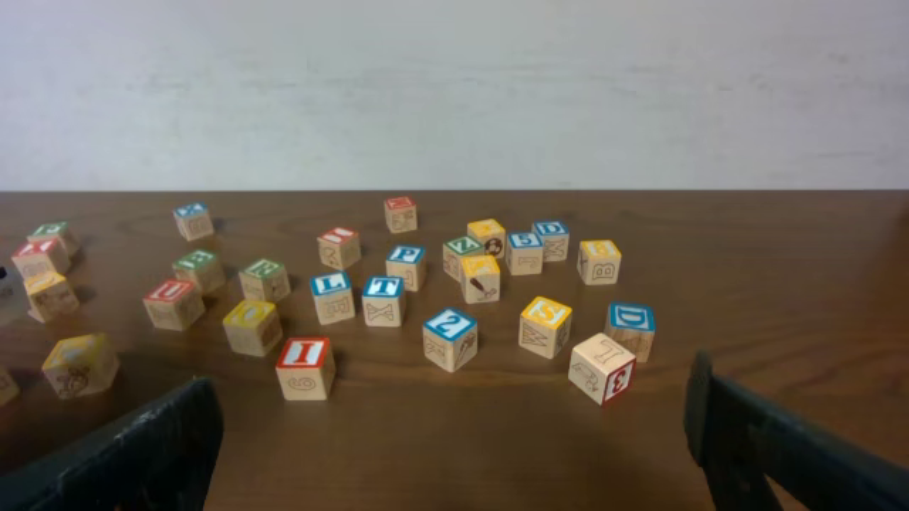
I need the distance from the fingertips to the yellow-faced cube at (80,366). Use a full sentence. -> From the fingertips, the distance to the yellow-faced cube at (80,366) comes to 33.4 cm.
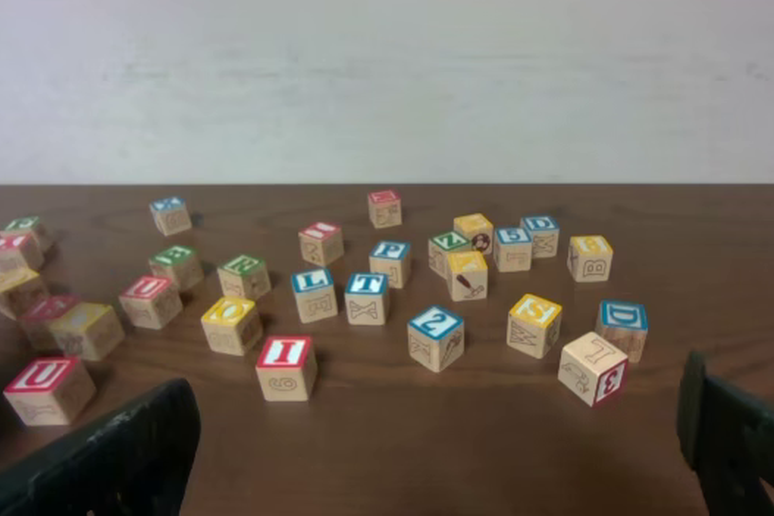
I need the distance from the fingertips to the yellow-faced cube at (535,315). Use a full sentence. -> From the fingertips, the distance to the yellow-faced cube at (535,315) comes to 25.9 cm.
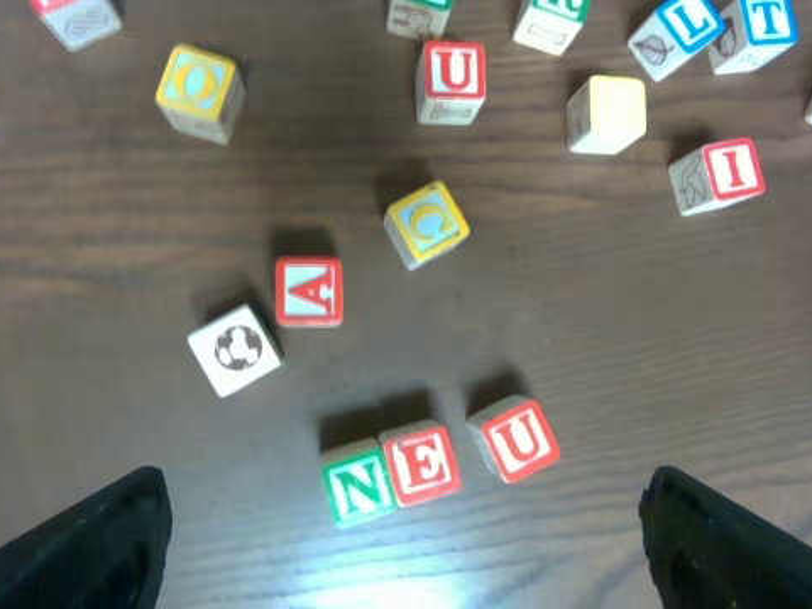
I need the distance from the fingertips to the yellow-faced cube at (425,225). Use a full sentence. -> From the fingertips, the distance to the yellow-faced cube at (425,225) comes to 17.8 cm.
